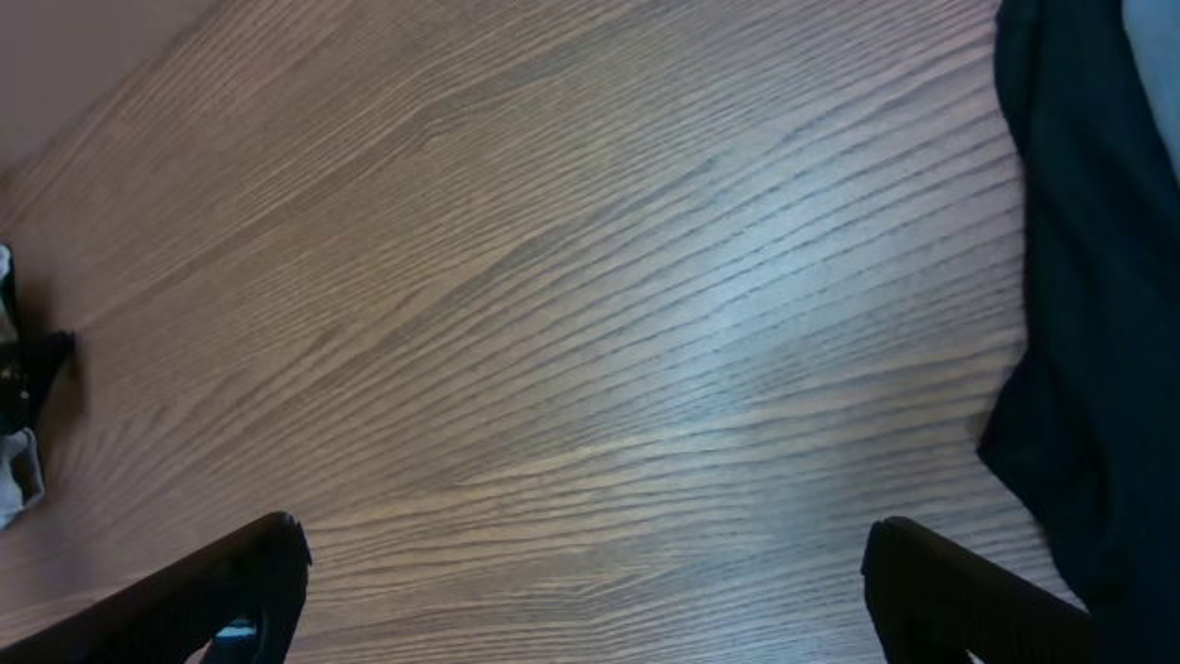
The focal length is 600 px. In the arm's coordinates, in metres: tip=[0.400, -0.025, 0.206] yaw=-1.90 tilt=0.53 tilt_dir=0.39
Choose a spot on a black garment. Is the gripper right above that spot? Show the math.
Black garment: at (1079, 449)
Where the gripper would land: (742, 386)
Gap right in the picture: about 0.131 m
Gap up in the picture: about -0.015 m
Picture right, in the arm's axes = (cos(yaw), sin(yaw)) = (cos(-1.90), sin(-1.90)) = (-0.323, -0.946)
Picture up, in the arm's axes = (-sin(yaw), cos(yaw)) = (0.946, -0.323)
Move = gap right * picture right + gap up * picture up = 0.131 * (-0.323, -0.946) + (-0.015) * (0.946, -0.323) = (-0.057, -0.119) m
New position = tip + move = (0.400, -0.025) + (-0.057, -0.119) = (0.343, -0.144) m
Length of the move = sqrt((-0.057)^2 + (-0.119)^2) = 0.132 m
Lined up (within 0.02 m)? 0.132 >= 0.02, so no
